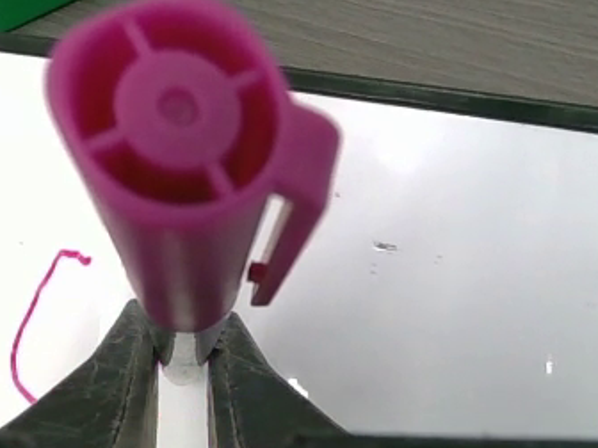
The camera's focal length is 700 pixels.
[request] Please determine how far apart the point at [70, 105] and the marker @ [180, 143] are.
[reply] About 8 millimetres.
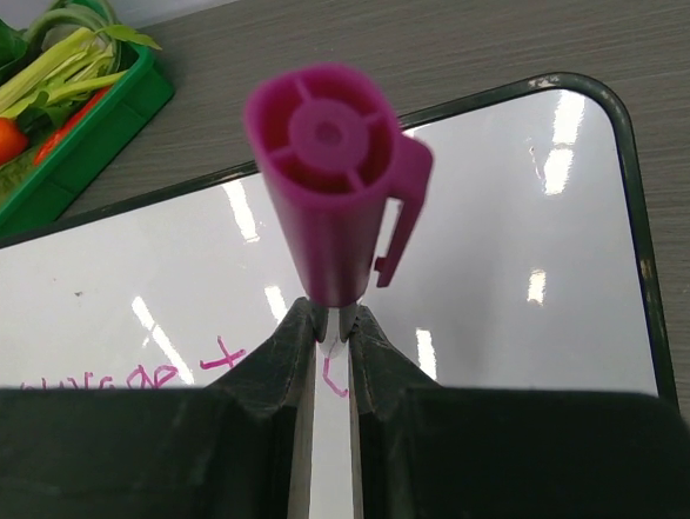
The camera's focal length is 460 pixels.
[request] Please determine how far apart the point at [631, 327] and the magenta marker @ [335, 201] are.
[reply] About 154 millimetres.
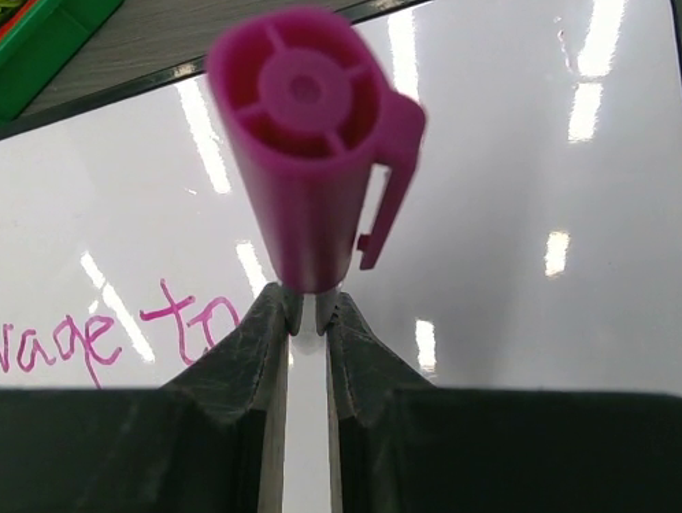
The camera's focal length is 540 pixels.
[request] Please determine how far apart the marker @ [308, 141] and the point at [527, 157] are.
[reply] About 117 millimetres.
